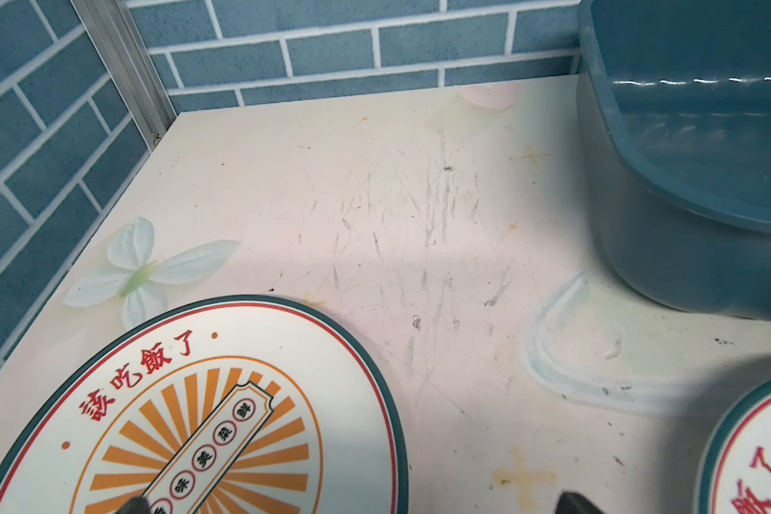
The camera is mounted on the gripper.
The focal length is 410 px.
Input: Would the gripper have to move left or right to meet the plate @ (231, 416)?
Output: left
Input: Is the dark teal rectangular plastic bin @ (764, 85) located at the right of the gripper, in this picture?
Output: yes
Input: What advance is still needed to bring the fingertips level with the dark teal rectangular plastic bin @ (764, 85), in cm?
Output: 25.3 cm
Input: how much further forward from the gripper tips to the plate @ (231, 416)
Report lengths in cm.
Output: 9.1 cm
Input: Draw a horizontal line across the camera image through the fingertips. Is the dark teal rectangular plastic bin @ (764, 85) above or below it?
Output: above
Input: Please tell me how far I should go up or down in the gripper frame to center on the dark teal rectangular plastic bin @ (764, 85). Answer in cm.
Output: 7.2 cm up
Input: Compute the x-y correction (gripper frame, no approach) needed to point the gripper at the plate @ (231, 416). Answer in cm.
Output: 5.7 cm left / 6.1 cm down
